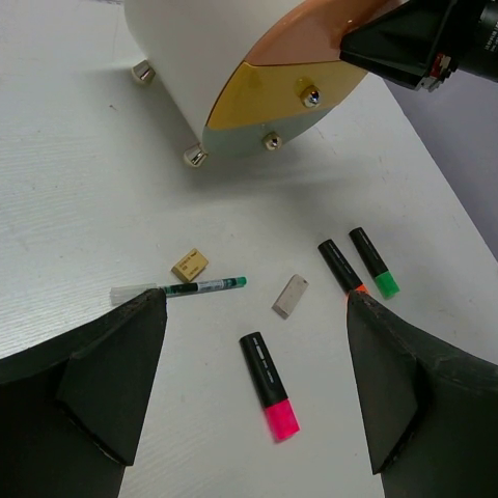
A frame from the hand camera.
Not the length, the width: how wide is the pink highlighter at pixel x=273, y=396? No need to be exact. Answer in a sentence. Side to side, the width of the pink highlighter at pixel x=273, y=396 is about 26 mm.
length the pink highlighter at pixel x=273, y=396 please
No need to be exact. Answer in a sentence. The estimate for the length of the pink highlighter at pixel x=273, y=396 is 105 mm.
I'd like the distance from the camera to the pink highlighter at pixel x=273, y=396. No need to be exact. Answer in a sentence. Measured from the camera, the pink highlighter at pixel x=273, y=396 is 398 mm away.
